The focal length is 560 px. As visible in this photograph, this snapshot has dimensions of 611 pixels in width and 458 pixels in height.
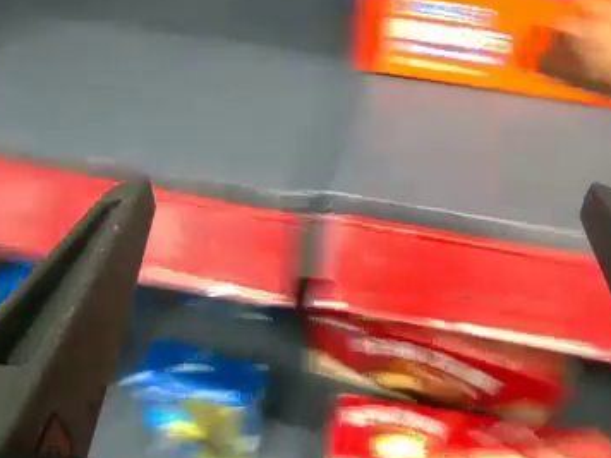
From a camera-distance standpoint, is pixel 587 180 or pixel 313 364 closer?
pixel 587 180

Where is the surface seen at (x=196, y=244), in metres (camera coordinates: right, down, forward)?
(-0.041, 0.006, 0.213)

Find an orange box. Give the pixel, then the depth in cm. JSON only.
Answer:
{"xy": [592, 0], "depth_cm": 21.8}

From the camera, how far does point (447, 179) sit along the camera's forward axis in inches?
8.18

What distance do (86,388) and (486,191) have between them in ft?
0.517

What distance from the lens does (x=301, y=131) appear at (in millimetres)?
233

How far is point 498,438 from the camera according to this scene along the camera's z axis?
41.7cm

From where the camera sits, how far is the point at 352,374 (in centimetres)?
53.9

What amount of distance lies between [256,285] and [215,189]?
40mm

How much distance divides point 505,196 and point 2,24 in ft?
0.884

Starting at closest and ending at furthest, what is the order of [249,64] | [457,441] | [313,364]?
[249,64] < [457,441] < [313,364]

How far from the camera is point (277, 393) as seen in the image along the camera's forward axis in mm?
548

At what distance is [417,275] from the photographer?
19.9 centimetres

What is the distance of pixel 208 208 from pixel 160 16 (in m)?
0.158

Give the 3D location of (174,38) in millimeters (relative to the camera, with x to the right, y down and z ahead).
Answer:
(-68, -99, 290)

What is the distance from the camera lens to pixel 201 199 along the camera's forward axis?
208 millimetres

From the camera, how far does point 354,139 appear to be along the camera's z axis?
0.228 m

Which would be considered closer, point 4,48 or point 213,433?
point 4,48
